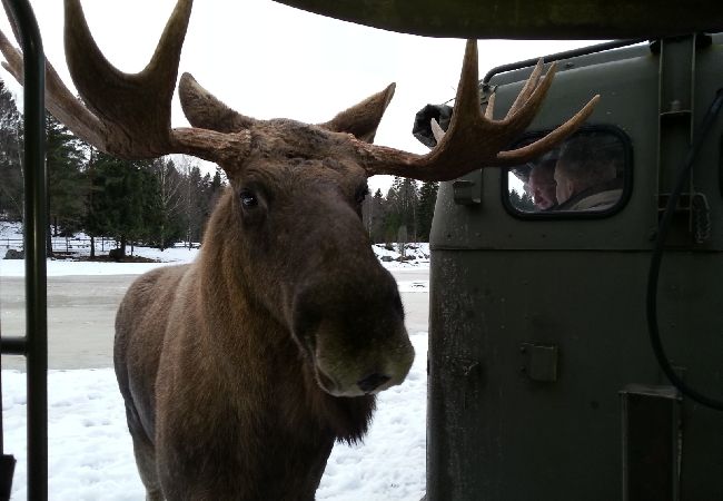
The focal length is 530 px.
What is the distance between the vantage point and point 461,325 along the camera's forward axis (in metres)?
3.07

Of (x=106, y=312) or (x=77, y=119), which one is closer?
(x=77, y=119)

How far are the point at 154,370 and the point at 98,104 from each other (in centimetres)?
182

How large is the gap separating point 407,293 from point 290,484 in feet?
54.5

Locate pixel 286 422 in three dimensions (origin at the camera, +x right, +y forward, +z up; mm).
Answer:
(-352, 2484, -806)

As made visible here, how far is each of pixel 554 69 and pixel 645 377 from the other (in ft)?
4.95

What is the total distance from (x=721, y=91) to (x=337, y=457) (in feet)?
15.3

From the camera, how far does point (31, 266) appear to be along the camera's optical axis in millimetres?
1071

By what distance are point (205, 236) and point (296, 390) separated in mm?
1118

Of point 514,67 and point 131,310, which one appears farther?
point 131,310

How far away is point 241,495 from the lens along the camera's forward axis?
8.09 ft

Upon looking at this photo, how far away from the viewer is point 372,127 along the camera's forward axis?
317 centimetres

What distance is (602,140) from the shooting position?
287 cm

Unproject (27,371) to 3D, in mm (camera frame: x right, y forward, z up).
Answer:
(-677, 1072, -244)

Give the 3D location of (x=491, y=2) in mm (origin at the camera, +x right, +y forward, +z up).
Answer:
(221, 902, 422)

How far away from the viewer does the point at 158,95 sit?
2.13 m

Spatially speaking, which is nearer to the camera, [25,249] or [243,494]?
[25,249]

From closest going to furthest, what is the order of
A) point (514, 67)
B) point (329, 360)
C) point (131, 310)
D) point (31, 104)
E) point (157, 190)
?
point (31, 104)
point (329, 360)
point (514, 67)
point (131, 310)
point (157, 190)

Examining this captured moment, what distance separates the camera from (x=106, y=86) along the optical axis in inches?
81.1

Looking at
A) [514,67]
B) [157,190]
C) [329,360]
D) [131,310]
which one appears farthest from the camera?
[157,190]

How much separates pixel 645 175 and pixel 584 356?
0.95 meters

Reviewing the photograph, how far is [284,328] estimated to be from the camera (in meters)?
2.39

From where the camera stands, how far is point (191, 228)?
155 feet
